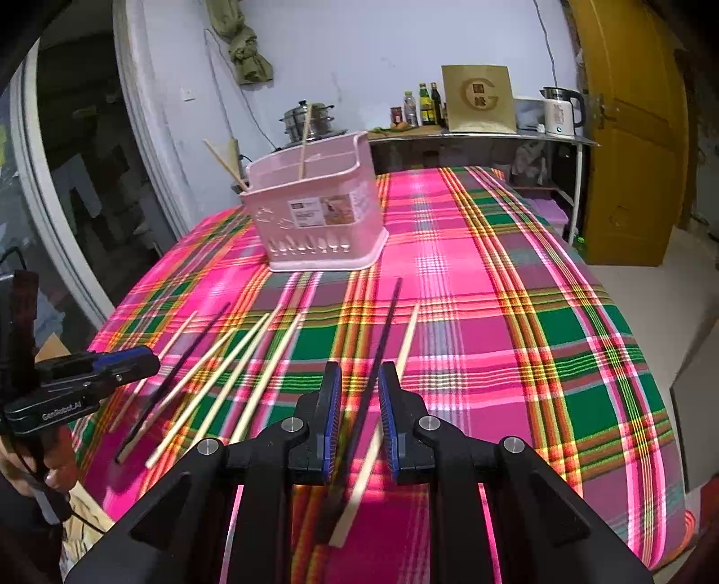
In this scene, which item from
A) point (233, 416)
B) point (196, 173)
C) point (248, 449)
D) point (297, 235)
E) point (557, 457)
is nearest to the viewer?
point (248, 449)

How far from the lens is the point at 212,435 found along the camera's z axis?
17.6cm

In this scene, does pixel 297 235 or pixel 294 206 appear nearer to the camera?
pixel 294 206

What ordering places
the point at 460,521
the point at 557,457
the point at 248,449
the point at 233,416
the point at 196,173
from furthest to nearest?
the point at 196,173 → the point at 233,416 → the point at 557,457 → the point at 248,449 → the point at 460,521

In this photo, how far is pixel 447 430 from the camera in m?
0.074

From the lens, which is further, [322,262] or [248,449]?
[322,262]

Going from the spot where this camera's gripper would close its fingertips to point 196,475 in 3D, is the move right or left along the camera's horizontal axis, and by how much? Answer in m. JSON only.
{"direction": "left", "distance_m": 0.043}

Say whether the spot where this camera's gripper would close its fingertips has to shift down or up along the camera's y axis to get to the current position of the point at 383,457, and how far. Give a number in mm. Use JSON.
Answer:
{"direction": "down", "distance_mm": 56}

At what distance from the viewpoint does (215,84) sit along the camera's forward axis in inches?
39.03

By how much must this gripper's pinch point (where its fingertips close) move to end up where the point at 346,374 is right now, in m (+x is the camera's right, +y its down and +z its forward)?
(-0.010, 0.017, 0.071)

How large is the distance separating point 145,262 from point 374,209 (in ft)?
10.364

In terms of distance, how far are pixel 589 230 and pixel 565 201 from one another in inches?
7.84

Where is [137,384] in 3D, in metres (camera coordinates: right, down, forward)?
(-0.255, 0.095, 0.233)

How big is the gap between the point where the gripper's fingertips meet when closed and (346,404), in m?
0.062

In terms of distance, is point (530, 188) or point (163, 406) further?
point (530, 188)

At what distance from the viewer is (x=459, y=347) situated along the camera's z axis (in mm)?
195

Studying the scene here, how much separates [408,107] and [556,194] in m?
0.954

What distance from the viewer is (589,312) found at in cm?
17.9

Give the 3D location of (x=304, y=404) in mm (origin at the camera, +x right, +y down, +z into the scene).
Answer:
(-19, 36, 90)

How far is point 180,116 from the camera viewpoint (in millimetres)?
875

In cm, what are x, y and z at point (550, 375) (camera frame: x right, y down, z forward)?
(13.5, 5.2, 15.5)

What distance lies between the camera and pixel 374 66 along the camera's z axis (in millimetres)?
1126

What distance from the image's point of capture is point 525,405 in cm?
14.5

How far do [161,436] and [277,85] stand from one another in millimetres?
1866

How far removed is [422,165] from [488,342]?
1423 millimetres

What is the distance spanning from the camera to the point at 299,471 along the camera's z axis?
0.062 metres

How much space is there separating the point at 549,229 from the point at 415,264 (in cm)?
19.5
